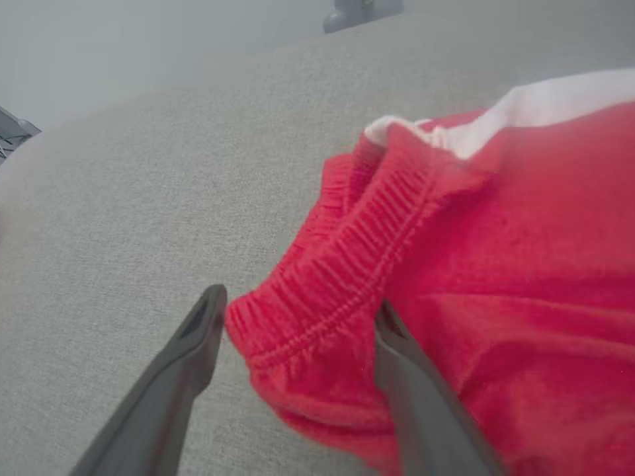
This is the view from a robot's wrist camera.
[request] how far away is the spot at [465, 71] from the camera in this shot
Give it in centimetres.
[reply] 20 cm
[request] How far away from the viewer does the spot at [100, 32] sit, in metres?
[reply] 0.55 m
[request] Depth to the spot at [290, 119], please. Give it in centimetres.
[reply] 24 cm
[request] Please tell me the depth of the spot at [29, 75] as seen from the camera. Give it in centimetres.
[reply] 66 cm
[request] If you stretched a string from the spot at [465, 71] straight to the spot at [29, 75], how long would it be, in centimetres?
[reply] 91 cm
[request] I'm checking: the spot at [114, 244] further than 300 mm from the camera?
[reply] No
